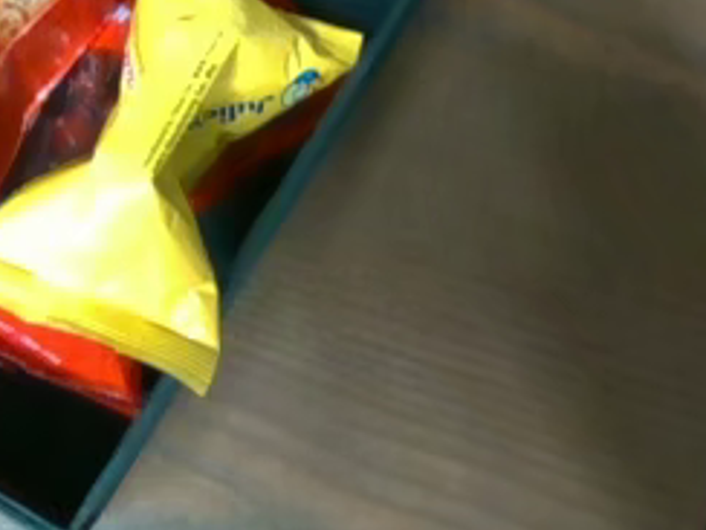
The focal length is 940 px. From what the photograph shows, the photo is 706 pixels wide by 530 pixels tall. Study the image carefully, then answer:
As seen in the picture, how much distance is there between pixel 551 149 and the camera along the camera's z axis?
34.0 cm

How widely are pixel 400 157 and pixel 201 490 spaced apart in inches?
5.11

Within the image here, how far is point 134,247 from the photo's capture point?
8.23 inches

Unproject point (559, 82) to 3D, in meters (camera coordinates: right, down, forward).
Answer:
(0.072, -0.065, 0.346)

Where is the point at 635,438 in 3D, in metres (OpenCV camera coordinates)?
(0.091, 0.057, 0.328)

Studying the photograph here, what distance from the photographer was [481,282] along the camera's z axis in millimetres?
326

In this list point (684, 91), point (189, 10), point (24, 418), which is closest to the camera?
point (189, 10)

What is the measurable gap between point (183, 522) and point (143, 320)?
0.342ft

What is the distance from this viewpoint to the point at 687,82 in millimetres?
357

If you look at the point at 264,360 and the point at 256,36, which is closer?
the point at 256,36

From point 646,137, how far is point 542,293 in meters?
0.071

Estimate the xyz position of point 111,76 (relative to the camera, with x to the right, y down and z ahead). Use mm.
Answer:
(-64, -49, 239)

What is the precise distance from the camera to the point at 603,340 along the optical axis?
33.2 cm

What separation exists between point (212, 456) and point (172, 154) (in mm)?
115

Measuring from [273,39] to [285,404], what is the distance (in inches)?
4.86

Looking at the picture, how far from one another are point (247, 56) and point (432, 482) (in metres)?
0.154

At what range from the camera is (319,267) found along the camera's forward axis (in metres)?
0.315

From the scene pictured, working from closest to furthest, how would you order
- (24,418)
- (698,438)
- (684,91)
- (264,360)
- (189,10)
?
(189,10), (24,418), (264,360), (698,438), (684,91)

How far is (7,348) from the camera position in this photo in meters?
0.222

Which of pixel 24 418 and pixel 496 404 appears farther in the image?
pixel 496 404

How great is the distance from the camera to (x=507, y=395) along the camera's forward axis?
32.1cm

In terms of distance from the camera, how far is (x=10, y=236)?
8.05 inches

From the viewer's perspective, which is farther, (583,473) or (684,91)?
(684,91)
